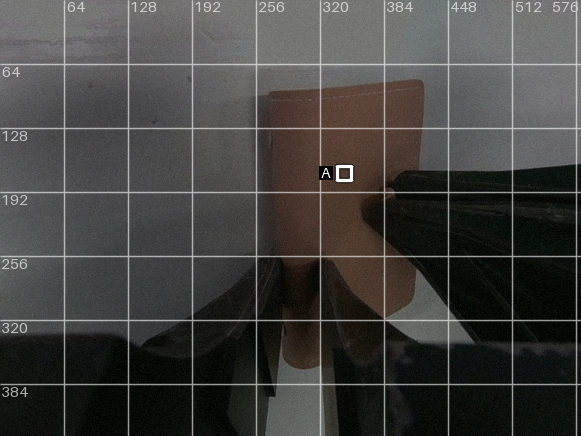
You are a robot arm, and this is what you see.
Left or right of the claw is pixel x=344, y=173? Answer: right
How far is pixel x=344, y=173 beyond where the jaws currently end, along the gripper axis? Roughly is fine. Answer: 0.02 m
